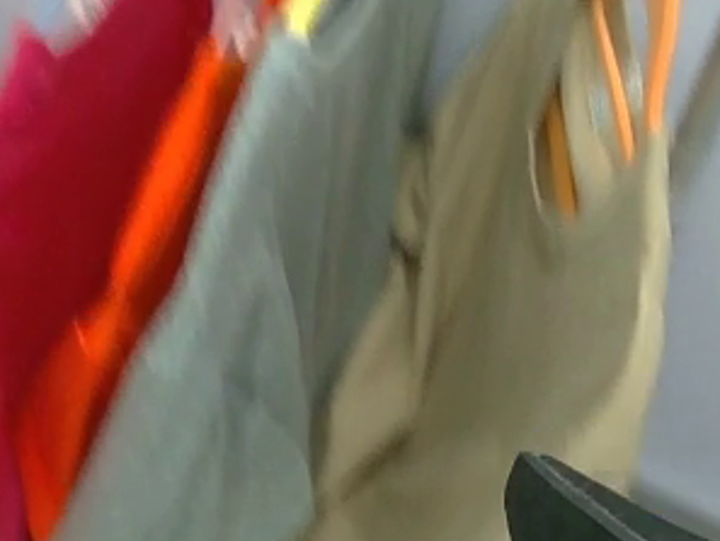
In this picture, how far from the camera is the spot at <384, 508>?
62.5 cm
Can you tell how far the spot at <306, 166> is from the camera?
42.1 cm
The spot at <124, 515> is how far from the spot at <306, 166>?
17.2 cm
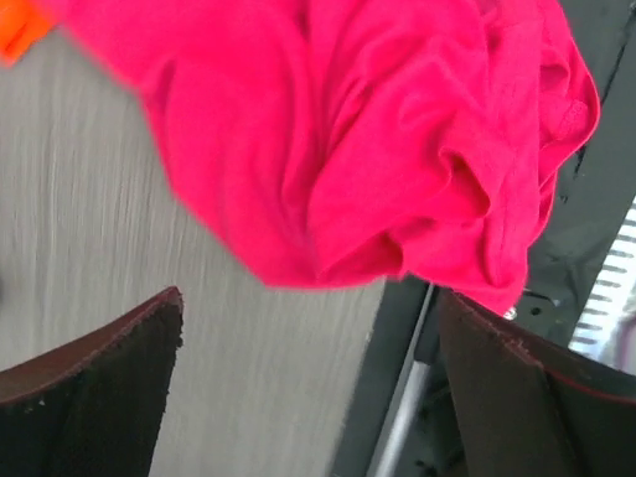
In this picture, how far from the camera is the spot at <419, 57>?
23.5 cm
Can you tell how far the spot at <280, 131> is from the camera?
25.7 cm
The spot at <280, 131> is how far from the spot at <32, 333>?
23.9 cm
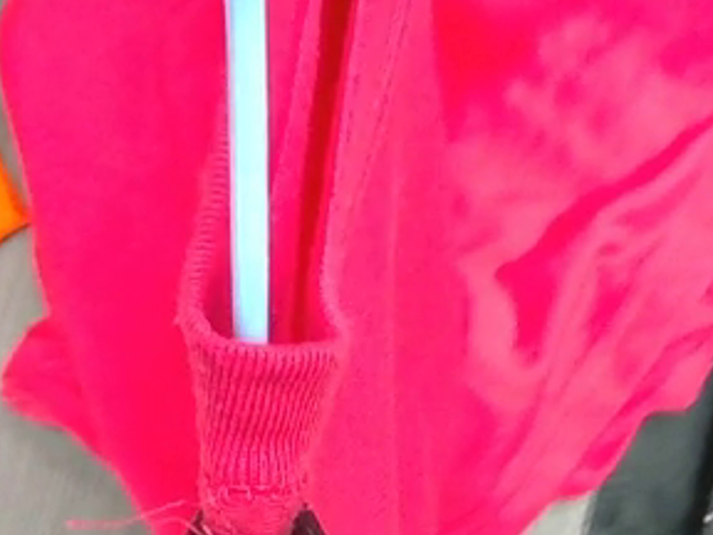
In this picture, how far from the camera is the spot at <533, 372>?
28.9 cm
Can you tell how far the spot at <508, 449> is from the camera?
28.7 cm
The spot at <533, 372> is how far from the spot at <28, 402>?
16.4 cm
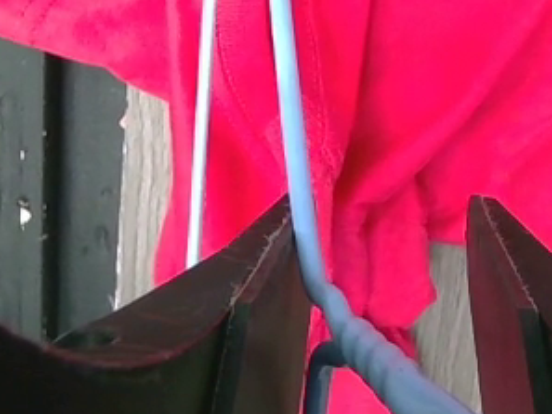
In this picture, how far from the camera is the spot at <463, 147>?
27.9 cm
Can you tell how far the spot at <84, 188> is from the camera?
32.7 cm
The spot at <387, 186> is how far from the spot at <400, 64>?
4.6 cm
